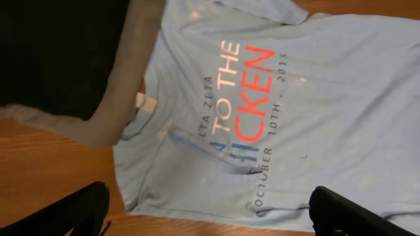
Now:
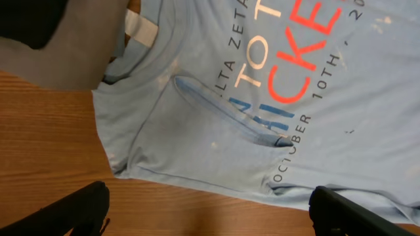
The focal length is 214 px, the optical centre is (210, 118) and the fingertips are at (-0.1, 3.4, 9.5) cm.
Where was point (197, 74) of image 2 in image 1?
[185, 128]
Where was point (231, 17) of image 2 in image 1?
[203, 89]
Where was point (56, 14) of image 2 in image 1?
[98, 100]
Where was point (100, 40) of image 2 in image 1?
[122, 111]
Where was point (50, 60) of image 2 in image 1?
[91, 127]
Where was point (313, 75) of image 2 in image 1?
[265, 119]
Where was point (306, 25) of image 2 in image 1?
[252, 88]
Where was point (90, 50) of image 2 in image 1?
[116, 118]
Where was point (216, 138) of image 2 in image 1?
[204, 174]
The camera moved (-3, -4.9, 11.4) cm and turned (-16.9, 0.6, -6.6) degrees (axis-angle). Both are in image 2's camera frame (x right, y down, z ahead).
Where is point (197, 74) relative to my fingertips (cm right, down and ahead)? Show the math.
Match in image 1: (185, 128)
Lens distortion: small, but the point shifts too little to triangulate reliably
Depth ≈ 27.8 cm
Right of the camera = (x − centre x) × depth ÷ focal length = (197 − 210) × 27.8 ÷ 214 = -1.7 cm
Down from the camera = (y − centre y) × depth ÷ focal length = (74 − 118) × 27.8 ÷ 214 = -5.7 cm
Offset = (right, down, depth) − fingertips = (-1.7, -5.7, 27.8) − (-0.1, 3.4, 9.5) = (-1.6, -9.1, 18.3) cm
Between the fingers? no
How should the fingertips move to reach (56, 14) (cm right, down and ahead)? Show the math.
Match in image 1: (98, 100)
Lens distortion: small
Without the rotation = (98, 100) rotated by (16.9, -0.6, 6.6) degrees = (93, 18)
Shift in x = 93 − 56 = 37 px
Pixels from centre = 93 − 210 = -117 px
Depth = (focal length × move right − pixels from centre × move ahead) ÷ shift = (214 × (-3) − (-117) × 11.4) ÷ 37 = (-642 − (-1333.8)) ÷ 37 = 691.8 ÷ 37 = 18.7 cm
Right of the camera ≈ -13.7 cm
Down from the camera ≈ -9.2 cm
Offset = (right, down, depth) − fingertips = (-13.7, -9.2, 18.7) − (-0.1, 3.4, 9.5) = (-13.6, -12.6, 9.2) cm
Between the fingers? no
